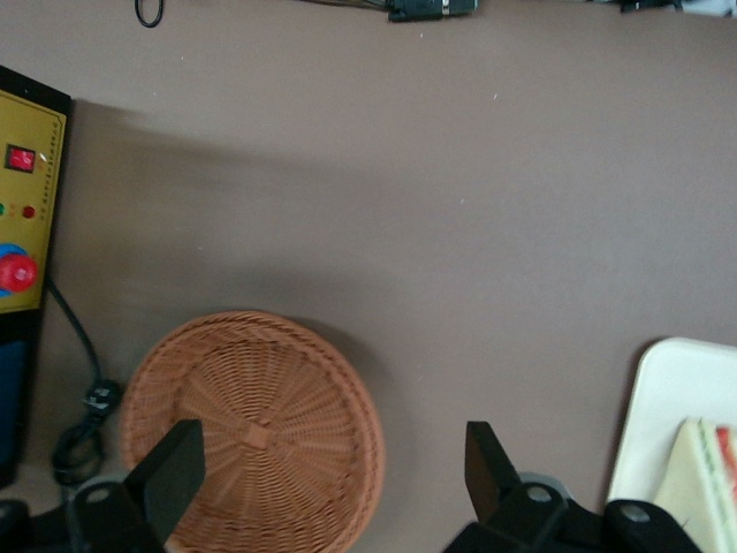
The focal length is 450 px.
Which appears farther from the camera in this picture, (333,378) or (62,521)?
(333,378)

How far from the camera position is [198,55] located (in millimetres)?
506

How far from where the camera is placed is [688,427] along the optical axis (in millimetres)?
452

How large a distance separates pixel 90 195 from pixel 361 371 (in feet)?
1.270

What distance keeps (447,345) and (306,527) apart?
0.843ft

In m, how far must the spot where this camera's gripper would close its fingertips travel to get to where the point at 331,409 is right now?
0.341

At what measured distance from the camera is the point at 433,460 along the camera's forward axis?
496mm

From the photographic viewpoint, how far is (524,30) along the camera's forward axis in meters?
0.456

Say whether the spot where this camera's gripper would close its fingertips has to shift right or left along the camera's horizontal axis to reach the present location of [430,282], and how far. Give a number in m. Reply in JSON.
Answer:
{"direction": "right", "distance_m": 0.075}

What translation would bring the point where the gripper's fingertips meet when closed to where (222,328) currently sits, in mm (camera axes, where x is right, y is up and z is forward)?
(-145, 3, 308)

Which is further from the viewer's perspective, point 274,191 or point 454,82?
point 274,191

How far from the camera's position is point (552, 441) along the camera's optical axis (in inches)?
18.78

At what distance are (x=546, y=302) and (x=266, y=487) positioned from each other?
1.231ft

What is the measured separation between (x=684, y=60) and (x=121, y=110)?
60.9cm

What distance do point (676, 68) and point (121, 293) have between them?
25.61 inches

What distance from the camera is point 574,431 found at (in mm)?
473

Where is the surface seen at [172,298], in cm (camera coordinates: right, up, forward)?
(-23.6, -1.9, 52.7)

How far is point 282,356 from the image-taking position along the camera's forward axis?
496 millimetres

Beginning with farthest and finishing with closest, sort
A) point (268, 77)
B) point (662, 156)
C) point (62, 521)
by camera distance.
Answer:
point (268, 77), point (662, 156), point (62, 521)

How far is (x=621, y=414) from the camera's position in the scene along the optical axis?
0.466 meters

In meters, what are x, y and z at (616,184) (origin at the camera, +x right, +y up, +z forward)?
(0.250, 0.100, 0.453)

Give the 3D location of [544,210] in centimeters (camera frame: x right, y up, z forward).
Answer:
(18.0, 7.5, 46.4)

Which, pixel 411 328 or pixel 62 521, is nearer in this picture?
pixel 62 521

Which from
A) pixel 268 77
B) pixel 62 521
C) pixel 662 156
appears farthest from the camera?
pixel 268 77

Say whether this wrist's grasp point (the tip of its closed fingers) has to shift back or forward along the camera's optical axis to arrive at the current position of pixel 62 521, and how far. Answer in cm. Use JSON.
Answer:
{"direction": "back", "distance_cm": 6.5}

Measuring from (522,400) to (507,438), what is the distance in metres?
0.045

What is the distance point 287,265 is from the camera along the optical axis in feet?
1.658
